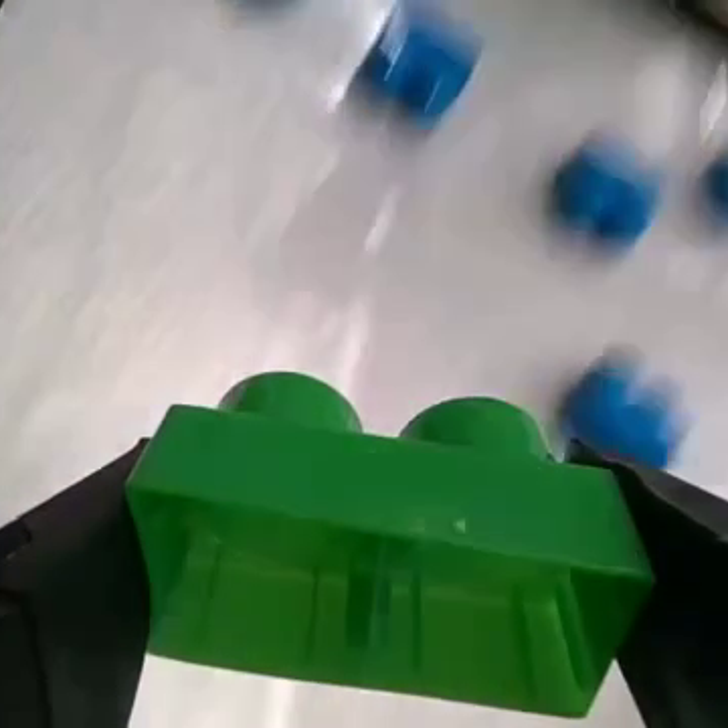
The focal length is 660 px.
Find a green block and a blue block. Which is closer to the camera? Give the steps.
Green block: at (417, 563), depth ≈ 7.8 cm
Blue block: at (417, 69), depth ≈ 40.7 cm
Depths: 7.8 < 40.7
Answer: green block
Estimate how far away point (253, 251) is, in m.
0.360
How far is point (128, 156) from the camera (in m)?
0.349
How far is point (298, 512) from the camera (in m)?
0.077
